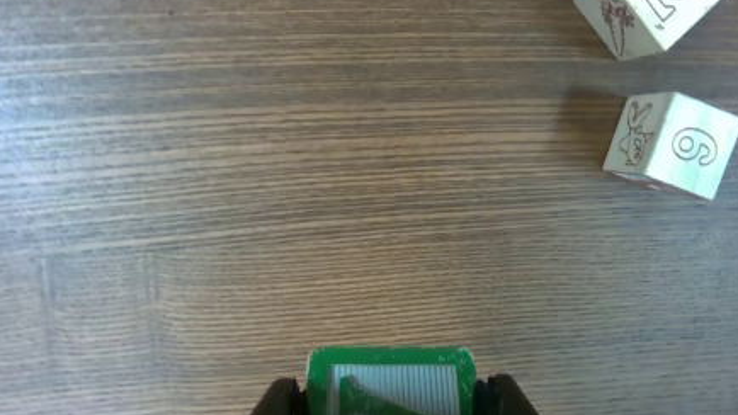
Can you tell how far the point at column 266, row 288 is from the camera in cm? Return JSON. Answer: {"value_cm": 20.7}
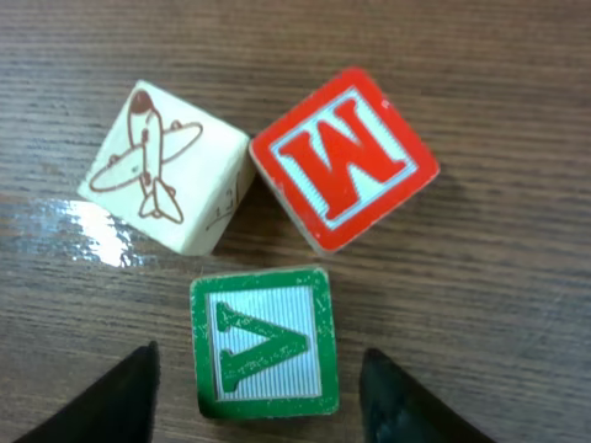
Can you tell how far the point at column 74, row 316 is from the camera in cm? Return JSON. Answer: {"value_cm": 11.3}
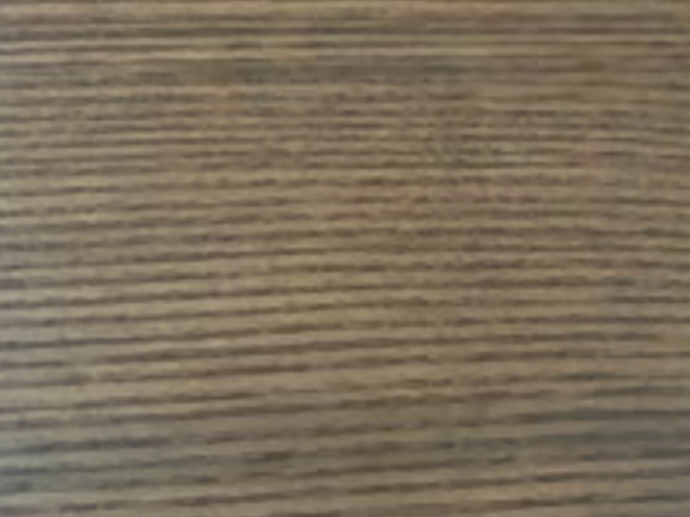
Can you tell how far the point at column 377, row 498 is from the camera in cm? Return JSON. Answer: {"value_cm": 12.5}
